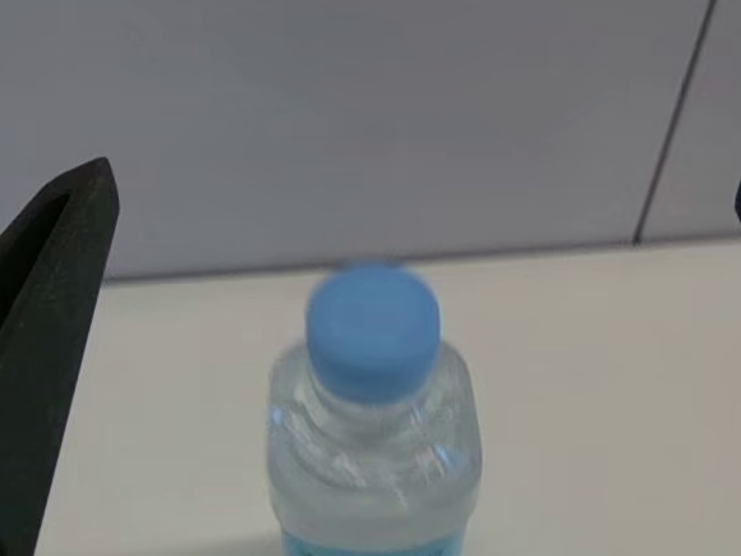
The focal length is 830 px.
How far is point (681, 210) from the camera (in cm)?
44.2
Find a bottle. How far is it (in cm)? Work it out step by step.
Position in the image: (372, 416)
Edges: (268, 468), (479, 448)
Span in the image = √((479 − 268)² + (468 − 448)²) = 212 px
Physical span ≈ 5.8 cm
Distance from the camera = focal length × physical span / span in the image = 830 × 5.8 / 212 = 22.7 cm
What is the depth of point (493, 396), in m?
0.39
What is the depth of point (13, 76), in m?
0.34
